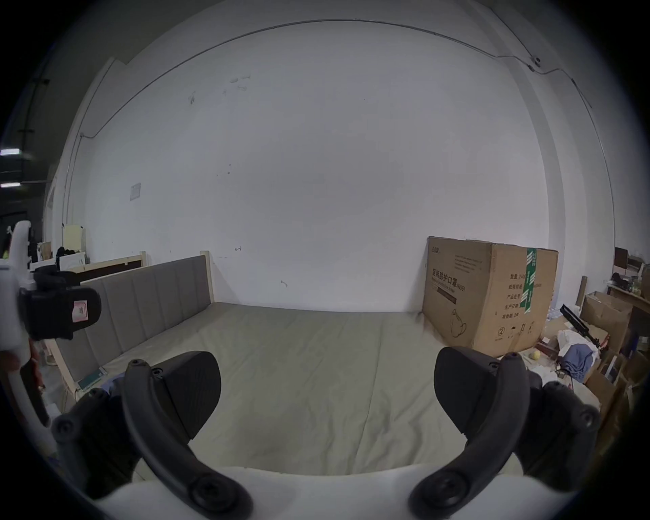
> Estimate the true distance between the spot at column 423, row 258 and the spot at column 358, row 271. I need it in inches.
I'd say 16.9 inches.
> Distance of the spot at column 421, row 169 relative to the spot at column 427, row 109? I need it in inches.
About 19.9 inches.
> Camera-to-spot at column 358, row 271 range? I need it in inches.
Roughly 46.8 inches from the viewpoint.
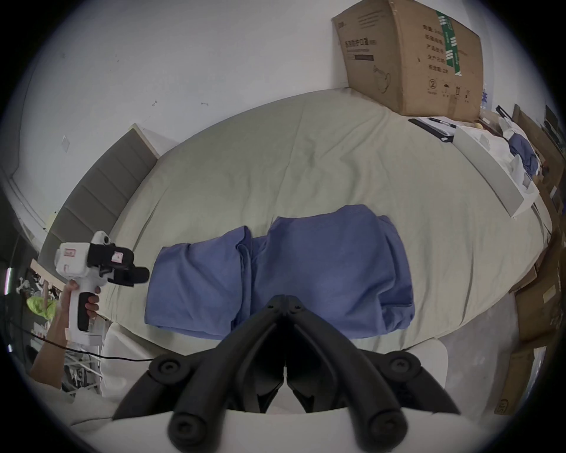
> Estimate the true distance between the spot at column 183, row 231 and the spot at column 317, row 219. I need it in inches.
I'd say 12.1 inches.
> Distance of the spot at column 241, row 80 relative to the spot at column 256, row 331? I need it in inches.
About 46.7 inches.
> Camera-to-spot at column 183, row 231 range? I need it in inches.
Roughly 14.0 inches from the viewpoint.
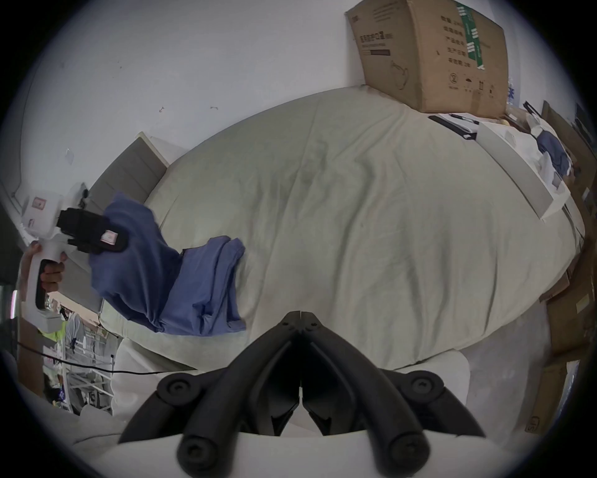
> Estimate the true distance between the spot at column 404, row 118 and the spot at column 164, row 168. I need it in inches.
I'd say 59.4 inches.
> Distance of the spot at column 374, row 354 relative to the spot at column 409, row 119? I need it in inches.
About 23.2 inches.
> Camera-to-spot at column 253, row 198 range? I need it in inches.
Roughly 14.5 inches from the viewpoint.
